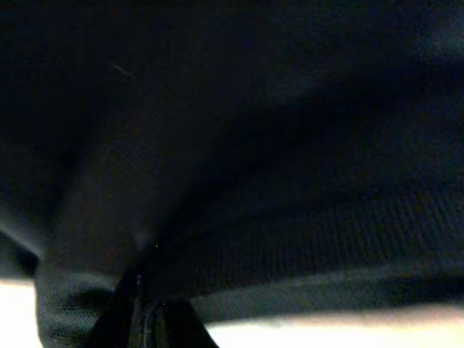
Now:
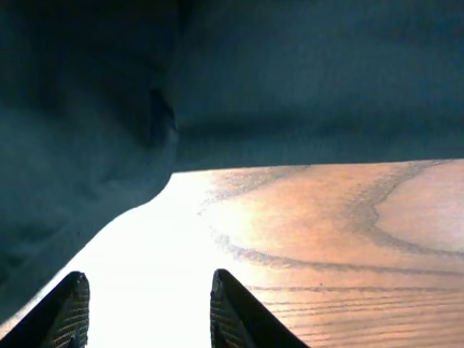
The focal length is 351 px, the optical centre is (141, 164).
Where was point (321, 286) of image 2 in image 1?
out of view
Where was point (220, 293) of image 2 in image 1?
on the gripper
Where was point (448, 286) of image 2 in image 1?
out of view
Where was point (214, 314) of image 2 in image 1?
on the gripper
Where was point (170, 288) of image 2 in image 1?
out of view
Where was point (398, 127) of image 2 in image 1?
out of view
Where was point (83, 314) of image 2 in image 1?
on the gripper
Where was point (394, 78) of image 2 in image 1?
out of view
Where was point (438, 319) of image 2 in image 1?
out of view
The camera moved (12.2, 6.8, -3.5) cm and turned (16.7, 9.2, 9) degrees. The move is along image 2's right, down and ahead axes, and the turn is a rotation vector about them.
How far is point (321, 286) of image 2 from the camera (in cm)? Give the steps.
Match in image 1: out of view, so can't triangulate
Depth ≈ 20.1 cm
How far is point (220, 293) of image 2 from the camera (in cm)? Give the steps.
Match in image 1: it moves with the camera, so can't triangulate
Depth ≈ 8.2 cm
